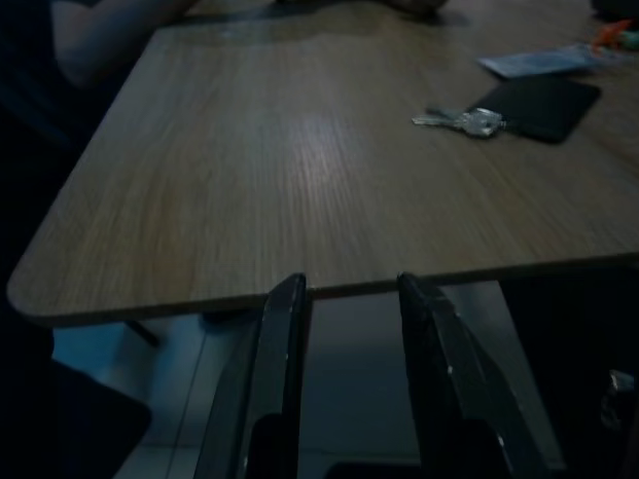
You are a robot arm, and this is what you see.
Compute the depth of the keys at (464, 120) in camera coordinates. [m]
0.269 m from the camera.

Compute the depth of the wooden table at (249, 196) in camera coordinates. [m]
0.233 m from the camera.

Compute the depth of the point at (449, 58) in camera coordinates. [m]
0.362 m from the camera.

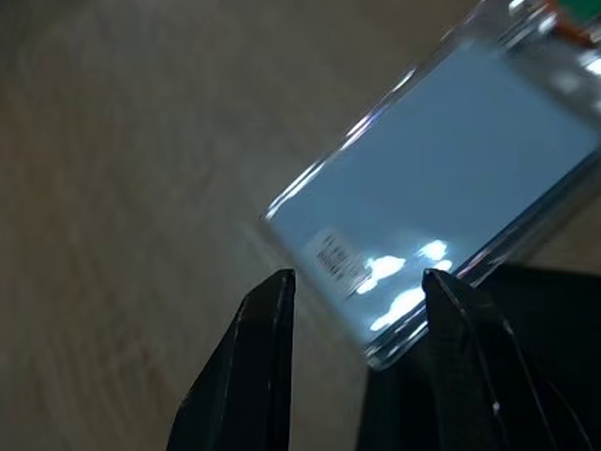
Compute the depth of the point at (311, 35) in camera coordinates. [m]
0.184 m from the camera.

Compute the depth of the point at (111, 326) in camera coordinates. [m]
0.185 m from the camera.

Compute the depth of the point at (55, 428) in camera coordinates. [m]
0.182 m from the camera.

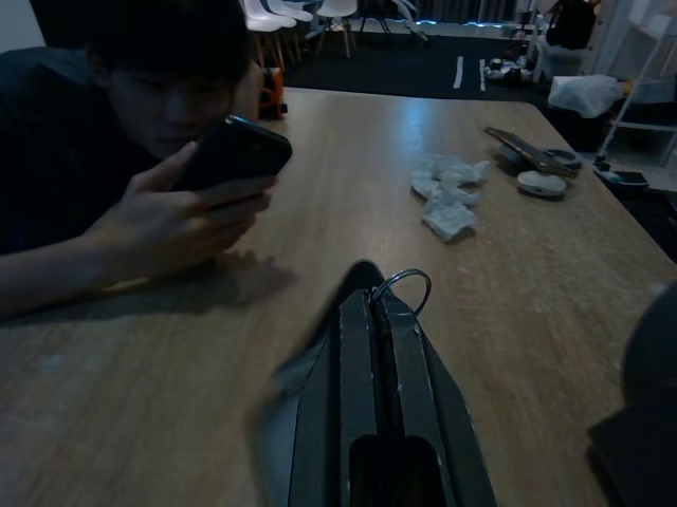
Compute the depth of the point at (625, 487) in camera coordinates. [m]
0.237 m from the camera.

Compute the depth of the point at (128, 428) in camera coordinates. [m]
0.286 m from the camera.

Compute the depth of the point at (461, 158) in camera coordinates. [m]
0.643 m from the camera.

